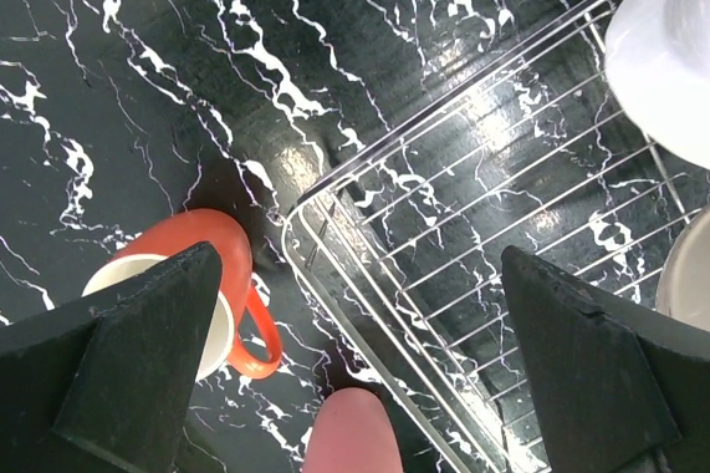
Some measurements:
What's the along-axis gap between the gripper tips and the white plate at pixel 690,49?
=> 10.8 cm
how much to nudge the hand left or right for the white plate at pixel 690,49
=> 14.7 cm right
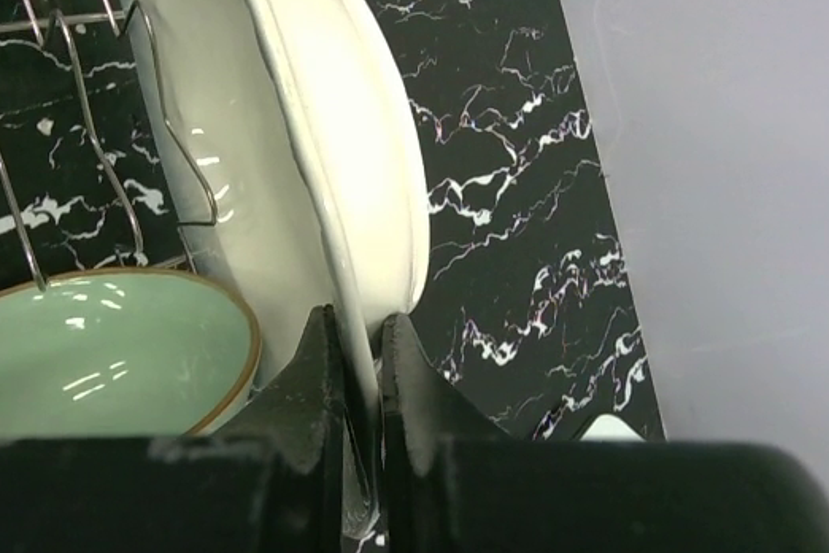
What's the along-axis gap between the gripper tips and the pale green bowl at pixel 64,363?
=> 4.9 cm
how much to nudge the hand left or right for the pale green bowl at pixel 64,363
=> 12.8 cm left
